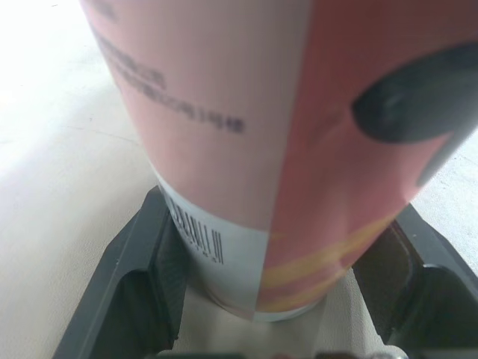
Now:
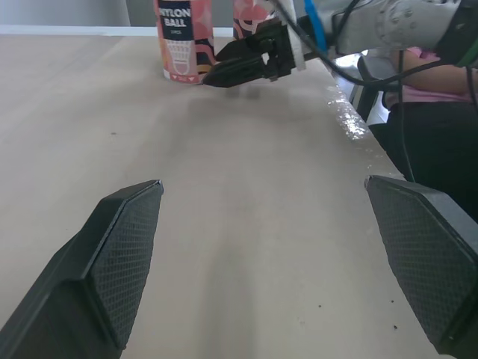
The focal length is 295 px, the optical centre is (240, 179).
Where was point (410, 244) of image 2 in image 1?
on the gripper
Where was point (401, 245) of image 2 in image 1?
on the gripper
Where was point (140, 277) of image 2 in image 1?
on the gripper
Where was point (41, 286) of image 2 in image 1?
on the gripper
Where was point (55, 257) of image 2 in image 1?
on the gripper
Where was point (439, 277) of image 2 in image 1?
on the gripper
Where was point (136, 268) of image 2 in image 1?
on the gripper
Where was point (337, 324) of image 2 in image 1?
out of view
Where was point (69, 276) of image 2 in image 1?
on the gripper
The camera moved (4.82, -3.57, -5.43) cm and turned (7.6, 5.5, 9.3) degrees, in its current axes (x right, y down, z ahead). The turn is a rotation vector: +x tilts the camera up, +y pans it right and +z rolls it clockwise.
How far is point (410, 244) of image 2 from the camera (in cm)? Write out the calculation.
Match in image 1: it moves with the camera, so can't triangulate
Estimated depth ≈ 7.5 cm
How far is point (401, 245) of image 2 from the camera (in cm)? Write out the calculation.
Match in image 1: it moves with the camera, so can't triangulate
Estimated depth ≈ 8.0 cm
